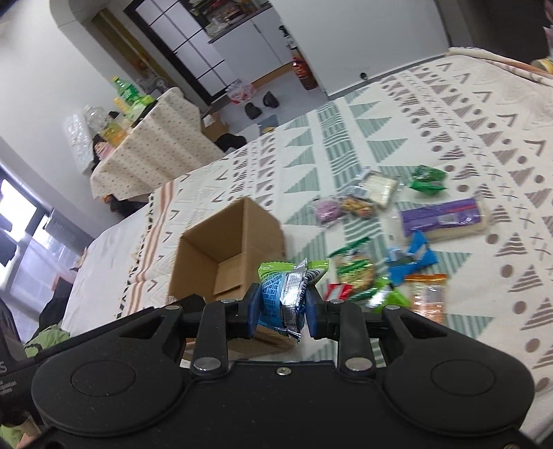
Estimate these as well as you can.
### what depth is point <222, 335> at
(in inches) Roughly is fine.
3

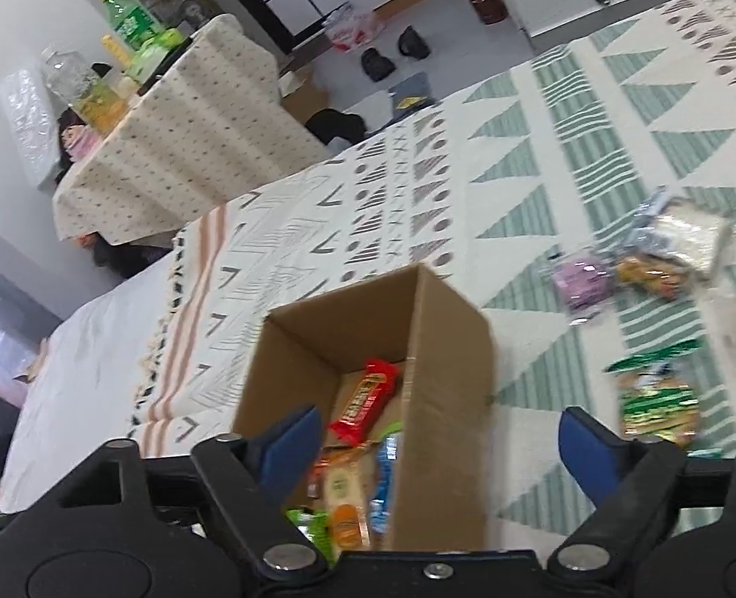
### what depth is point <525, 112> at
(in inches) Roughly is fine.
20

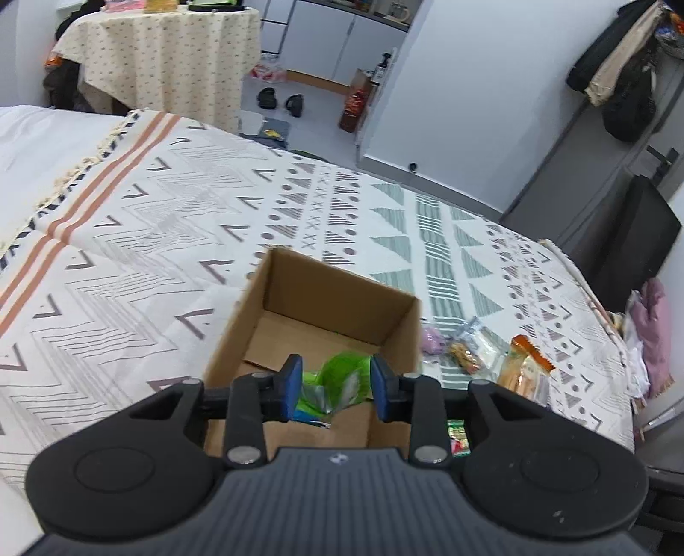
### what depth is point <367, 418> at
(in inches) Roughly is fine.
12

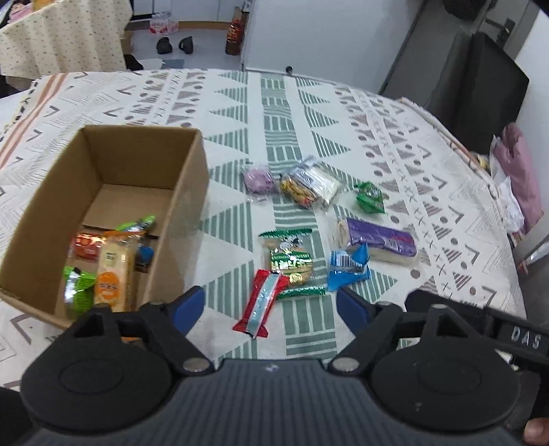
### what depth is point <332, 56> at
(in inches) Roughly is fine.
49

